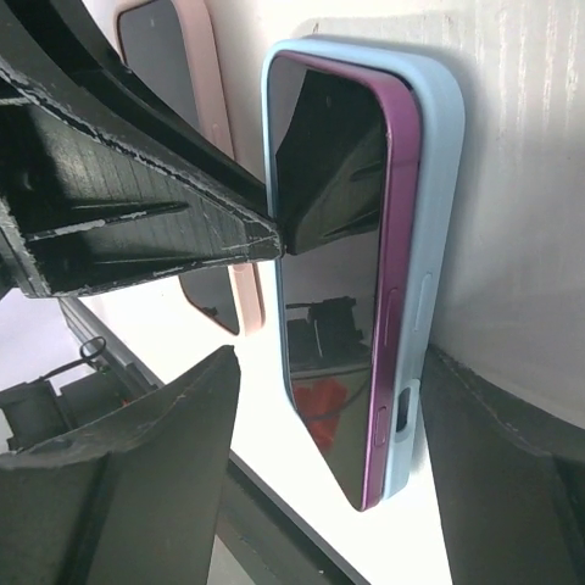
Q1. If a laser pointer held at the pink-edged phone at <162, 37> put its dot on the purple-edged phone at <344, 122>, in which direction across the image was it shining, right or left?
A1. right

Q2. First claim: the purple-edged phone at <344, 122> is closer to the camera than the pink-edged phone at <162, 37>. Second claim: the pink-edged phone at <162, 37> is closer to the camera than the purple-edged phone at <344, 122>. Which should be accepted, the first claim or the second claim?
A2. the first claim

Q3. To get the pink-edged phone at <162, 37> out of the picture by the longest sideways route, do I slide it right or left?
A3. right

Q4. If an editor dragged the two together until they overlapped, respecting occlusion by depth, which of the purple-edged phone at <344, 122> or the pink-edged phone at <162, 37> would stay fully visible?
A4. the purple-edged phone

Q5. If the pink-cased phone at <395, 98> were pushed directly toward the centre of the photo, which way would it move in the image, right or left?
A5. left

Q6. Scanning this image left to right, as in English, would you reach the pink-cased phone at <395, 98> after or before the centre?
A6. after

